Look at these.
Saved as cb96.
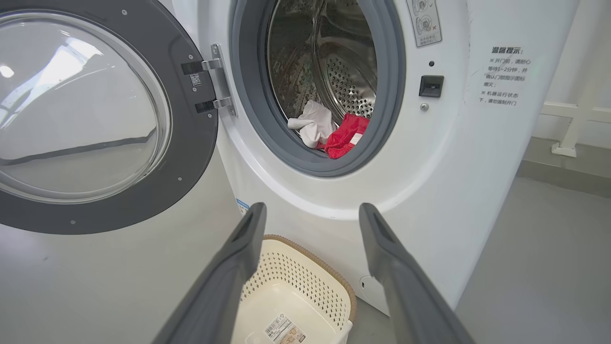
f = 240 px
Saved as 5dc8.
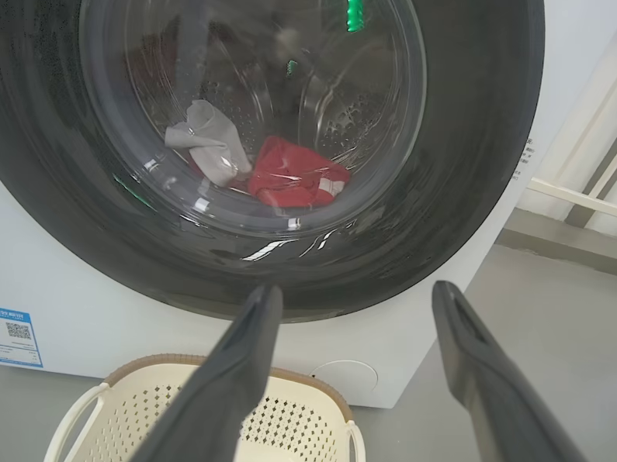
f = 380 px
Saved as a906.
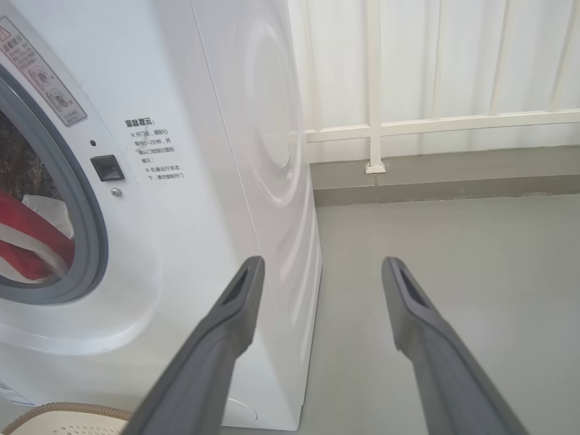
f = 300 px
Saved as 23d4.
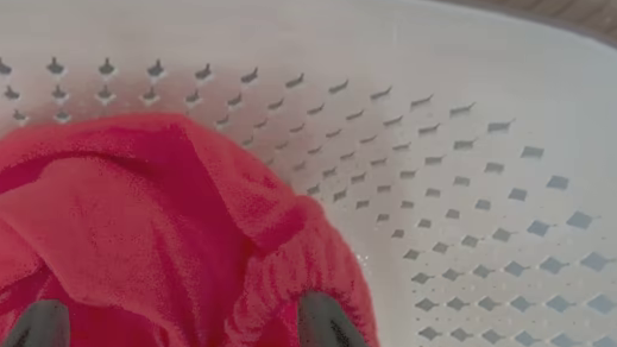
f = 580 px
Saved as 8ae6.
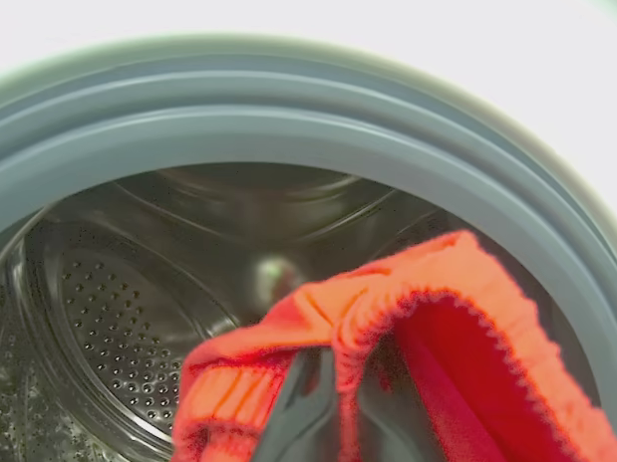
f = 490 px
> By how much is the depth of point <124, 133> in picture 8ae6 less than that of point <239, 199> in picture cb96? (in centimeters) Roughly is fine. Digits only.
55
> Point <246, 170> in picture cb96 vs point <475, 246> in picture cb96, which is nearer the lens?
point <475, 246> in picture cb96
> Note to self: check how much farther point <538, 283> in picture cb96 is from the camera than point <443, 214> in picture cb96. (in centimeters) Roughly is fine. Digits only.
24
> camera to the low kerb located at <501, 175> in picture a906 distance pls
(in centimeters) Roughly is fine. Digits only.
98
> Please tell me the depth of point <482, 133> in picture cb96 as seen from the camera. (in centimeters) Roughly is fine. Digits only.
22
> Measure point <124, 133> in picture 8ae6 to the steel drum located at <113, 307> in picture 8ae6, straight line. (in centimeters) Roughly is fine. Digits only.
44
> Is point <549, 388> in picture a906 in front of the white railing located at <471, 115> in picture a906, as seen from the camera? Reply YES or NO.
YES
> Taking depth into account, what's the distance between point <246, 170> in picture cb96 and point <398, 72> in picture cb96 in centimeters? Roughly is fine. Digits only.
41
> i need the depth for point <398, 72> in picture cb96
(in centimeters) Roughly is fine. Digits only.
26
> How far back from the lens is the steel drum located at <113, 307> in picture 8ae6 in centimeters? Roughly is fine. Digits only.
54
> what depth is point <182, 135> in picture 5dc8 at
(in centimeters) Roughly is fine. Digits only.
48
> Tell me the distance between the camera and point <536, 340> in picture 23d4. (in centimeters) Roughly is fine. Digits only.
16
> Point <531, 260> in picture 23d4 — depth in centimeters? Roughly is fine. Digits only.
16
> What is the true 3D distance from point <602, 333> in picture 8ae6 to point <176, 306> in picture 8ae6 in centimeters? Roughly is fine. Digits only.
45
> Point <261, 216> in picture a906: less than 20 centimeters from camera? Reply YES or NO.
NO
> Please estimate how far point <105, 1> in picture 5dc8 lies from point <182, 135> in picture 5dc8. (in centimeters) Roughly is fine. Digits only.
16
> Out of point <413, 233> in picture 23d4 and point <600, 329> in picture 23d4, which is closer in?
point <600, 329> in picture 23d4
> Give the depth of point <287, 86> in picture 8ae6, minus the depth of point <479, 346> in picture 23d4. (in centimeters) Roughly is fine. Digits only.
-3
